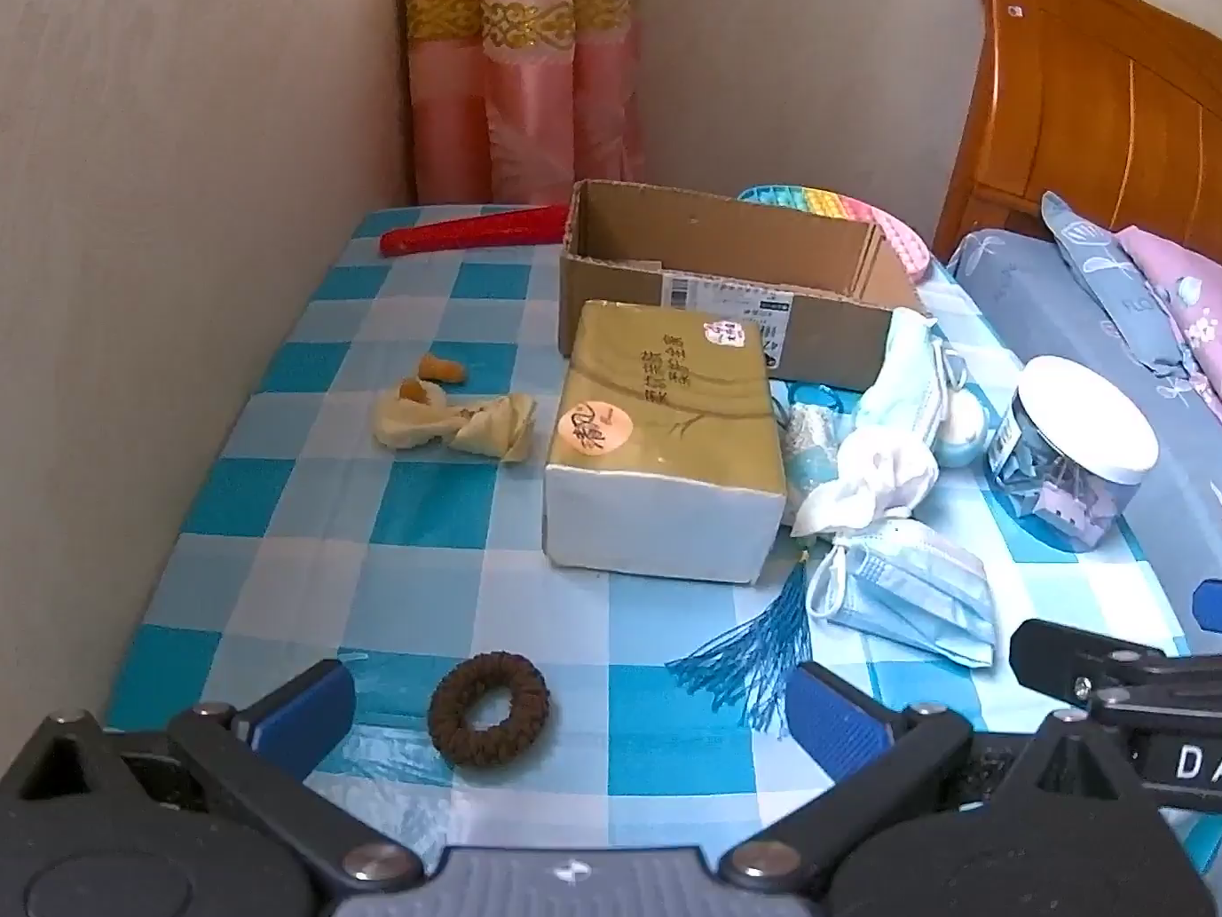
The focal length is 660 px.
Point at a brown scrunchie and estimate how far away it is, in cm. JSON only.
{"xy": [468, 745], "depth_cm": 21.7}
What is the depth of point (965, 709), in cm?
24.0
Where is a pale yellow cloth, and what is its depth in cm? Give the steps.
Pixel: (497, 429)
Opposite edges: (374, 411), (531, 430)
Size in the image = sqrt((531 - 374)**2 + (430 - 411)**2) = 158 px
True size ~ 7.9 cm
Depth = focal length * true size / size in the image = 660 * 7.9 / 158 = 33.0 cm
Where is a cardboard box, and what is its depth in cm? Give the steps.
Pixel: (665, 477)
Opposite edges: (554, 430), (780, 454)
Size in the image = sqrt((780 - 554)**2 + (454 - 430)**2) = 227 px
True size ~ 9.2 cm
Depth = focal length * true size / size in the image = 660 * 9.2 / 227 = 26.7 cm
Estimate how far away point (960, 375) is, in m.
0.319
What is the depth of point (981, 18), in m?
0.791
